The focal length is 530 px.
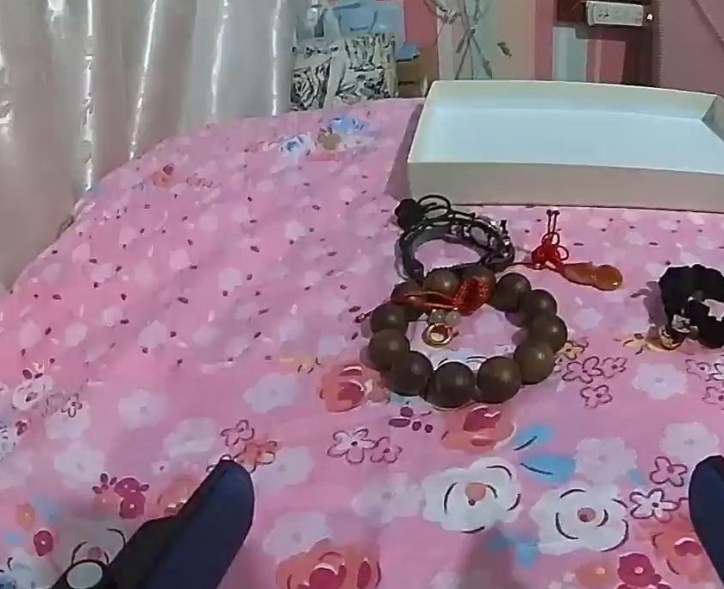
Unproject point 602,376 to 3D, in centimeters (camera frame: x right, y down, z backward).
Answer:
(10.8, 3.7, -22.1)

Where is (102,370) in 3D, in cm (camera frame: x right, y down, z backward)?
(-14.0, 3.8, -25.7)

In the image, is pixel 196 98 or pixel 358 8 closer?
pixel 196 98

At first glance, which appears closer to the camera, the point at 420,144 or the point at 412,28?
the point at 420,144

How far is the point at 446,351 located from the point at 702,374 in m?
0.125

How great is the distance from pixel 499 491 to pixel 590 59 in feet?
4.315

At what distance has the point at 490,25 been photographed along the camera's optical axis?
3.858ft

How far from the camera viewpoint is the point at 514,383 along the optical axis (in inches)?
8.58

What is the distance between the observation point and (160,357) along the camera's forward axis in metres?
0.274

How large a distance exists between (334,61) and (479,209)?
0.642 meters

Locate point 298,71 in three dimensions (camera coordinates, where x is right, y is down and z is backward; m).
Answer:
(-0.125, -0.395, -0.891)

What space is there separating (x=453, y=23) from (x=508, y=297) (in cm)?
115.5

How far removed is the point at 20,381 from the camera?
0.274 metres

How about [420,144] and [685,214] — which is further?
[420,144]

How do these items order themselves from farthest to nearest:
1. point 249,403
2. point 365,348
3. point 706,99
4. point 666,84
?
point 666,84, point 706,99, point 365,348, point 249,403

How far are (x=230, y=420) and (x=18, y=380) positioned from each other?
157 mm

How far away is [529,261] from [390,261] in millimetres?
85

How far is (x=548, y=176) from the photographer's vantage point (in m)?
0.349

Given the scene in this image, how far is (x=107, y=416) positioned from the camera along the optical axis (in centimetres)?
23.8

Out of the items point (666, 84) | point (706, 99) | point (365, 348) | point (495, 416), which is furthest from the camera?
point (666, 84)

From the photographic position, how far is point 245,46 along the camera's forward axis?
72.2cm

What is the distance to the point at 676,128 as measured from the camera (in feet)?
1.561

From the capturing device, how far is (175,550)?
78 mm
